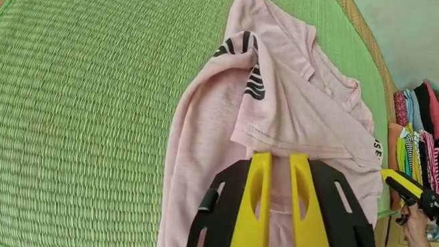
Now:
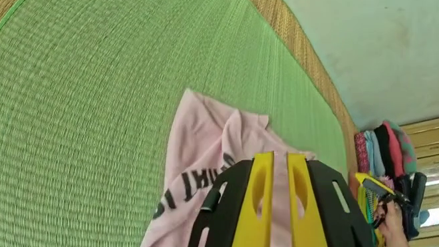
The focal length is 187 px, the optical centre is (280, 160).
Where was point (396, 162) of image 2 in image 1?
[436, 123]
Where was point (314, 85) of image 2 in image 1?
[354, 28]
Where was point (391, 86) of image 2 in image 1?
[431, 44]
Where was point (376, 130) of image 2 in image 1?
[416, 89]
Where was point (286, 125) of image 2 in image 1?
[330, 47]
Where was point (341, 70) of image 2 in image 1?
[381, 22]
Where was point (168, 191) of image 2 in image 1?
[227, 40]
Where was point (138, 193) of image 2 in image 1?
[197, 41]
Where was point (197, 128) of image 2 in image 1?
[253, 12]
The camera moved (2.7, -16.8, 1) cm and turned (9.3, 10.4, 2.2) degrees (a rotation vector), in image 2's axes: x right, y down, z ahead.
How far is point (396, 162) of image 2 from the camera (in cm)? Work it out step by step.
Match in image 1: (436, 123)
Lens distortion: too large to triangulate
Depth ≈ 160.1 cm
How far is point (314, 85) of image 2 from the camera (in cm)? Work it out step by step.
Match in image 1: (354, 28)
Lens distortion: too large to triangulate
Depth ≈ 96.9 cm
